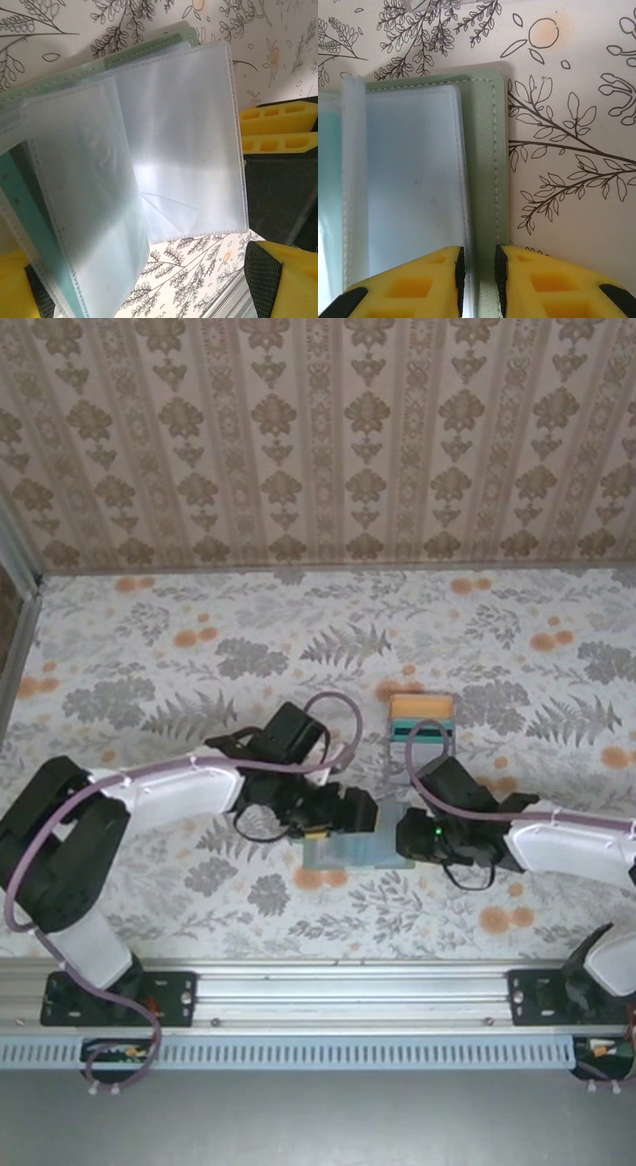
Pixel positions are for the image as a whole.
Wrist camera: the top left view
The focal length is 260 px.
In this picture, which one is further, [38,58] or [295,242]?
[295,242]

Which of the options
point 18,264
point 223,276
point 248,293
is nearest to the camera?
point 18,264

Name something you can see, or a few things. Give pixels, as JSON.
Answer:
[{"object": "teal card", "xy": [11, 186]}]

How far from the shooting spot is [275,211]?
0.13 m

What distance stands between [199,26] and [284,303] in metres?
0.13

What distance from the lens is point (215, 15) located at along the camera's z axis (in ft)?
0.49

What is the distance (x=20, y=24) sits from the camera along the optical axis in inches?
3.41

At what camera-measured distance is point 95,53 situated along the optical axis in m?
0.11

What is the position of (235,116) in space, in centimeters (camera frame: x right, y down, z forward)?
(3.1, -1.8, 10.8)

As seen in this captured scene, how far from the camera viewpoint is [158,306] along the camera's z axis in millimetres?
184

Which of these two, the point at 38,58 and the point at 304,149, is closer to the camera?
the point at 38,58

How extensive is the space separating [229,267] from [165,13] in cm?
22.0

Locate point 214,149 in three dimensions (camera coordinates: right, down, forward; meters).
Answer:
(0.024, -0.004, 0.113)

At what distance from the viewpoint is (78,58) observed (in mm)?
103

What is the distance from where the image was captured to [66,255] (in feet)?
0.27

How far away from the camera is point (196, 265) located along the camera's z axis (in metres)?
0.20

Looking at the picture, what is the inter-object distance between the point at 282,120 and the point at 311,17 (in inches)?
5.57

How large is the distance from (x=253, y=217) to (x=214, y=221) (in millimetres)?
22
